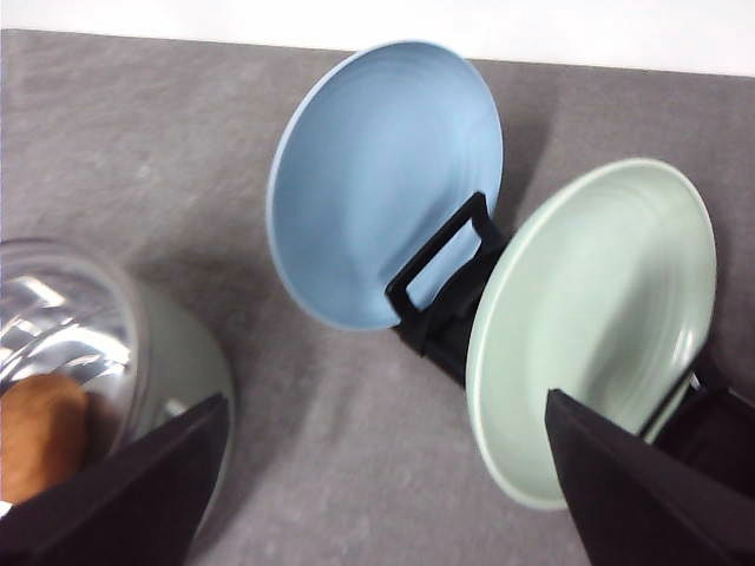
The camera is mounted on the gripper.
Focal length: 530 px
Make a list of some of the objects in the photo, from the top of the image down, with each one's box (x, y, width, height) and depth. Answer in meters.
1. blue plate: [267, 41, 236, 288]; 0.376 m
2. light green plate: [466, 159, 250, 350]; 0.328 m
3. metal pot: [0, 239, 235, 223]; 0.318 m
4. brown sponge: [0, 374, 87, 130]; 0.354 m

